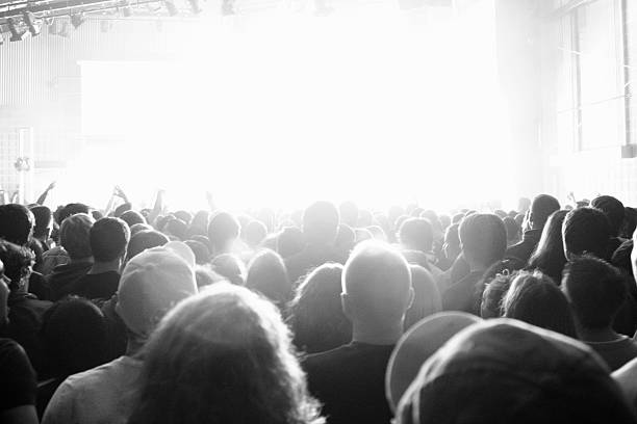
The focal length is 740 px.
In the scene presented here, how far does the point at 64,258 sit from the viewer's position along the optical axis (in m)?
6.12

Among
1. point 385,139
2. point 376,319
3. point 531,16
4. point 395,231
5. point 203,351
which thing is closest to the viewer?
point 203,351

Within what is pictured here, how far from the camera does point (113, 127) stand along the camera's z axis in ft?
86.3

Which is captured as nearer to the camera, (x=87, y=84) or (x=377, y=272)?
(x=377, y=272)

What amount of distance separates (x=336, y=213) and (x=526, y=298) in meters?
2.99

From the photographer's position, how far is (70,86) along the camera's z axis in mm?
27469

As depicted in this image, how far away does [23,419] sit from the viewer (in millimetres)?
2416

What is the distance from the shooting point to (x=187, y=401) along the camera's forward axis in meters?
1.35

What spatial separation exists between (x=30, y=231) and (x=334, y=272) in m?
2.72

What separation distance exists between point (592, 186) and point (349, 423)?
1627 cm

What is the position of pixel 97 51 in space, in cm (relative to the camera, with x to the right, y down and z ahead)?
(-837, -609, 2792)

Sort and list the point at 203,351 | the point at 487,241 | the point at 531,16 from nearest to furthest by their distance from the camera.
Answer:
the point at 203,351 → the point at 487,241 → the point at 531,16

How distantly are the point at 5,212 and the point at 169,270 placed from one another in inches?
115

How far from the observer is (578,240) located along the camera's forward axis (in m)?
4.54

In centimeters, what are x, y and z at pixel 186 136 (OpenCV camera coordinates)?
(-474, -272, 2658)

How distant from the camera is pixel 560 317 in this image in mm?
2551

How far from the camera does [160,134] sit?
26359 mm

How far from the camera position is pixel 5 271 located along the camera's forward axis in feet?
12.3

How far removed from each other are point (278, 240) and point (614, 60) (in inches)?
524

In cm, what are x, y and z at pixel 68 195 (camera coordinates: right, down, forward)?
(-897, -58, 2644)

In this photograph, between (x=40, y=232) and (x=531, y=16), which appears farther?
(x=531, y=16)

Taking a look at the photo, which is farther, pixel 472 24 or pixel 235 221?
pixel 472 24

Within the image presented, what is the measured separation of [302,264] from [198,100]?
22.1 metres
